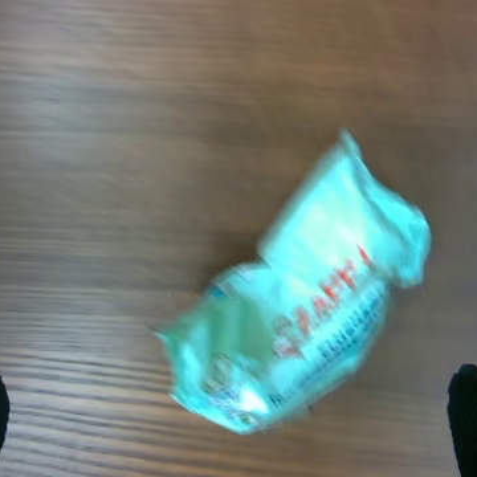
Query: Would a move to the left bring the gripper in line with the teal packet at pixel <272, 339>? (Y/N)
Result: N
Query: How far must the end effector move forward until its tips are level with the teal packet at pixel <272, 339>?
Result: 45 mm
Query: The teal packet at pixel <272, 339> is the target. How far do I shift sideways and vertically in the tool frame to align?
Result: 15 mm right, then 22 mm down
